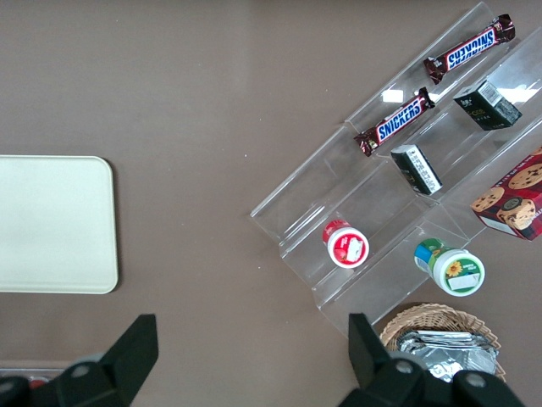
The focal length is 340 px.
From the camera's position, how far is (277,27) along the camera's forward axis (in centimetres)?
56.5

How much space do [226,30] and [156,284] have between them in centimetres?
47.1

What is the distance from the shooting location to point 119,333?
0.654 meters

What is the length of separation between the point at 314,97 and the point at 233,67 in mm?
149

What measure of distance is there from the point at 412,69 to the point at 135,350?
0.588m

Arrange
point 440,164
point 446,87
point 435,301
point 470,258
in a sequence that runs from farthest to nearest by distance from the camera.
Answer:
point 435,301
point 440,164
point 446,87
point 470,258

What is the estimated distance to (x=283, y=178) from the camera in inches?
23.67

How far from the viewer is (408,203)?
602 mm

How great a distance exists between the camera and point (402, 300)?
62.7 centimetres

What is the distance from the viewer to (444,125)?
580 millimetres

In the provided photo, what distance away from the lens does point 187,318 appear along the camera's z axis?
2.119ft

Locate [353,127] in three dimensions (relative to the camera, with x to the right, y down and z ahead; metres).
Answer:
(0.133, -0.126, 0.576)

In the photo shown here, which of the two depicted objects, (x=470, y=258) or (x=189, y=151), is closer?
(x=470, y=258)

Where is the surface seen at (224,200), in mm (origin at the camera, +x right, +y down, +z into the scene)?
(-93, -1, 610)

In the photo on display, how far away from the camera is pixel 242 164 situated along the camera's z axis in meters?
0.601

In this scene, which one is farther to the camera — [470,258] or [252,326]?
[252,326]

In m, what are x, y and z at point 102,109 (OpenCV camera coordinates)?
(-0.304, -0.160, 0.593)

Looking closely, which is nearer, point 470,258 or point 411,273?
point 470,258

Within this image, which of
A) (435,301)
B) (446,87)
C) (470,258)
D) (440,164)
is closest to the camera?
(470,258)

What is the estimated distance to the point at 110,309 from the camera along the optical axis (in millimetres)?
648

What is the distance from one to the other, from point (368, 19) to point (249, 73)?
0.709ft

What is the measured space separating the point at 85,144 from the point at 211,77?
254 millimetres

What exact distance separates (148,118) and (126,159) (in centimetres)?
8.5
